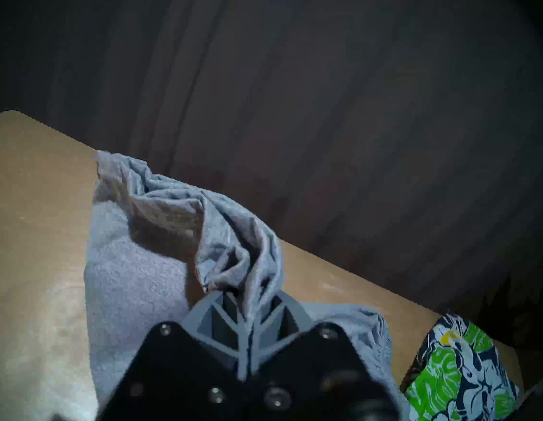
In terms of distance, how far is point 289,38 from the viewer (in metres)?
0.60

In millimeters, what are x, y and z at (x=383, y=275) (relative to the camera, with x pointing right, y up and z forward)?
(509, -291, 1041)

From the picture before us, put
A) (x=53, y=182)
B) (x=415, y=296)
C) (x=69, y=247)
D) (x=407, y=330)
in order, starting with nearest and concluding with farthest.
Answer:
(x=69, y=247)
(x=53, y=182)
(x=407, y=330)
(x=415, y=296)

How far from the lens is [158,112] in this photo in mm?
723

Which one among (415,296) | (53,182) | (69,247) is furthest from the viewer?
(415,296)

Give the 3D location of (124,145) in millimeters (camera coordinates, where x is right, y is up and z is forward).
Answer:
(-536, 243, 787)

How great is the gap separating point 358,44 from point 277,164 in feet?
1.39

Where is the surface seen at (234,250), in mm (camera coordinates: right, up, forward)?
(-19, -21, 123)

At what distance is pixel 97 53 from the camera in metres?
0.61

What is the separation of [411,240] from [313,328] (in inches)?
39.42

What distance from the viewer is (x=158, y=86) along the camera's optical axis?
0.68 metres

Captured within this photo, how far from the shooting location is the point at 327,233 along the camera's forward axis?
956 millimetres

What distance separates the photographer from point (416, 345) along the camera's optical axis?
0.29 m

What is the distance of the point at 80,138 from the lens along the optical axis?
770 millimetres

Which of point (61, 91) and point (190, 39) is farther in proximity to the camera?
point (61, 91)

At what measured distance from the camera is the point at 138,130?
0.76 meters

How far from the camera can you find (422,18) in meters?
0.53

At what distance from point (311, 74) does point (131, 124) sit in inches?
24.22

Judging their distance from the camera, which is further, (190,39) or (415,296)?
(415,296)

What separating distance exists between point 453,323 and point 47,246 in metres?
0.56

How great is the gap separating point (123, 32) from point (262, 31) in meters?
0.42

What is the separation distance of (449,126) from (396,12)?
0.37m
